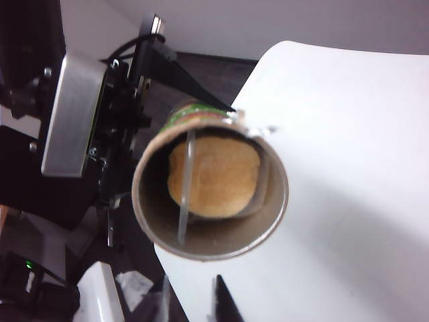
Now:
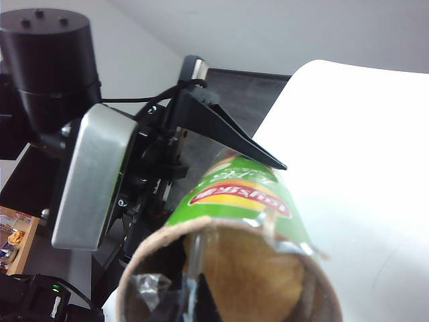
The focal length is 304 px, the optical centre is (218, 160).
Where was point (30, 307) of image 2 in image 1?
[4, 282]
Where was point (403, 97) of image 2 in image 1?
[362, 73]
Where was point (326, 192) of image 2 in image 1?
[291, 163]
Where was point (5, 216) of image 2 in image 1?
out of view
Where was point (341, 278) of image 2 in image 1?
[303, 238]
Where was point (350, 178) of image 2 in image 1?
[314, 148]
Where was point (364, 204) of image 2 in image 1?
[325, 171]
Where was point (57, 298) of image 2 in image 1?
[31, 273]
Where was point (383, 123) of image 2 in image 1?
[344, 98]
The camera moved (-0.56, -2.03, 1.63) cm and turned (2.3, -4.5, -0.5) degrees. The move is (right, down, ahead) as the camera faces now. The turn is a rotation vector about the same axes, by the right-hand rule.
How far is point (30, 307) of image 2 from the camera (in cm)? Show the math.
Same point in image 1: (4, 282)
Lens distortion: small
With the camera's turn undone = (4, 282) rotated by (-2.3, 4.5, 0.5) degrees = (34, 288)
Shift in y = 288 − 307 = -19 px
Pixels from centre = 288 − 160 = 128 px
Depth = (focal length × move down − pixels from centre × move ahead) ÷ shift = (304 × (-2.03) − 128 × 1.63) ÷ (-19) = (-617.12 − 208.64) ÷ (-19) = -825.76 ÷ (-19) = 43.5 cm
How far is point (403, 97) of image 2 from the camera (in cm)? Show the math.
Same point in image 1: (362, 73)
Lens distortion: small
With the camera's turn undone = (362, 73) rotated by (-2.3, 4.5, 0.5) degrees = (391, 84)
Shift in y = 84 − 97 = -13 px
Pixels from centre = 84 − 160 = -76 px
Depth = (focal length × move down − pixels from centre × move ahead) ÷ shift = (304 × (-2.03) − (-76) × 1.63) ÷ (-13) = (-617.12 − (-123.88)) ÷ (-13) = -493.24 ÷ (-13) = 37.9 cm
